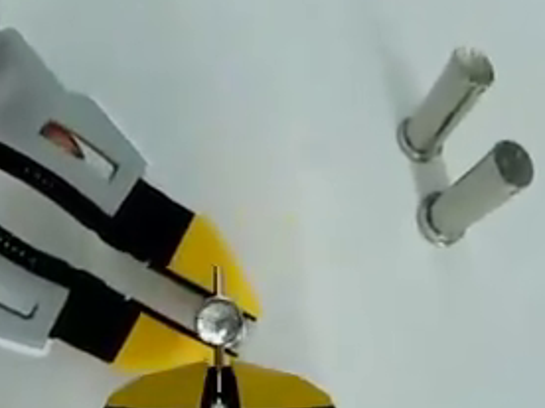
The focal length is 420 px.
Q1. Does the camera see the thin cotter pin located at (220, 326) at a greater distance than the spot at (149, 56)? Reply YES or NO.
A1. NO.

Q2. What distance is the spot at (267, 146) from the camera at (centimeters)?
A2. About 19.8 cm.

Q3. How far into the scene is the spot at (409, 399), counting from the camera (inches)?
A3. About 6.5 in.

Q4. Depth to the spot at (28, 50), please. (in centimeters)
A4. About 10.1 cm.

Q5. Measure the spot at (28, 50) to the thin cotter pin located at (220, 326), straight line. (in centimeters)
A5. About 9.8 cm.

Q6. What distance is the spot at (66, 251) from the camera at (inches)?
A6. About 6.8 in.

